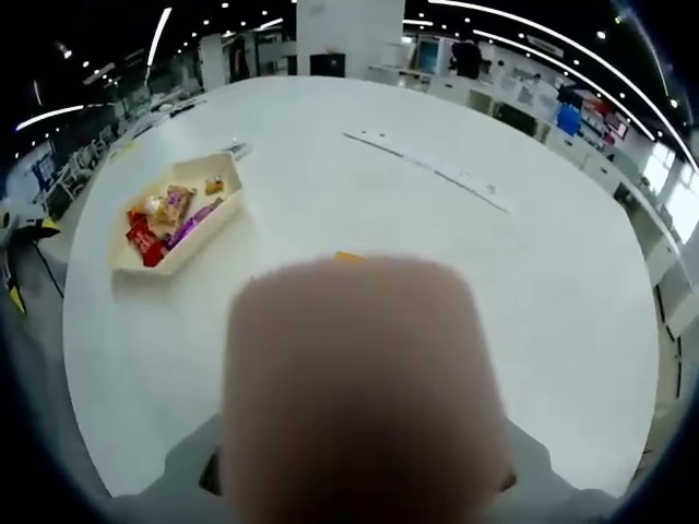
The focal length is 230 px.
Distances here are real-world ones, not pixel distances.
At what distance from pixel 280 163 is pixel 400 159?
16.9cm

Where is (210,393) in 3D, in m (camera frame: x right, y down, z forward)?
(-0.098, 0.092, 0.114)

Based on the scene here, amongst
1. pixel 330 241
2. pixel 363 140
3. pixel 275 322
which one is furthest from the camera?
pixel 363 140

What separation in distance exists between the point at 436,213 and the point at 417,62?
2425 mm

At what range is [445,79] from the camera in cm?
150.9

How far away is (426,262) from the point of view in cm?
15.5

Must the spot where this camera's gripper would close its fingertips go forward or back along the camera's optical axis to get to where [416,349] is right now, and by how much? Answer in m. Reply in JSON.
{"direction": "back", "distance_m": 0.022}

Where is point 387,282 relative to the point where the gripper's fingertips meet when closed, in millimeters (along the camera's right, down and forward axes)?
(7, -41, 6)

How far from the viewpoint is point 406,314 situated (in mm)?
119

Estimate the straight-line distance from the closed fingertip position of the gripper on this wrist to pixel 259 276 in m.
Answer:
0.101

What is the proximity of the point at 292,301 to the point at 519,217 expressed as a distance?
282mm

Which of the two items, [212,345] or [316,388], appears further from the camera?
[212,345]

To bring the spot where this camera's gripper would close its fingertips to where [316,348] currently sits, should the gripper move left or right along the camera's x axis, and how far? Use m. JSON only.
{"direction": "left", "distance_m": 0.030}

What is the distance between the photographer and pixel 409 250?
197 mm

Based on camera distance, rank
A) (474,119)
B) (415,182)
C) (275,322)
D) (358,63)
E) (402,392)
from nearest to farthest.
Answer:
(402,392), (275,322), (415,182), (474,119), (358,63)

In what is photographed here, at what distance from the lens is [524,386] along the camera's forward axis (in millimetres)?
118

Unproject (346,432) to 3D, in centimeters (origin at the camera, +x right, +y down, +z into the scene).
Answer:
(-0.3, 7.3, 7.6)

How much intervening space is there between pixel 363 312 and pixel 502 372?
0.354ft

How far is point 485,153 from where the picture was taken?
14.08 inches

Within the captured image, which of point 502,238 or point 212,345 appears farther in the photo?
point 502,238

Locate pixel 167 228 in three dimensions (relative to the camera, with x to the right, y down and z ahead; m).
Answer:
(-0.198, -0.030, 0.184)

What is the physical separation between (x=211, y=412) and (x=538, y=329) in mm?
261

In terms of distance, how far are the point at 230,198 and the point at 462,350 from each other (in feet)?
0.703

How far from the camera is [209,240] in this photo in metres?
0.195

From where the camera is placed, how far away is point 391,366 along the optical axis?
100 mm

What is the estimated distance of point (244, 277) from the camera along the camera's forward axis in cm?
17.4

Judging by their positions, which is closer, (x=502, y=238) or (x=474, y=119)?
(x=502, y=238)
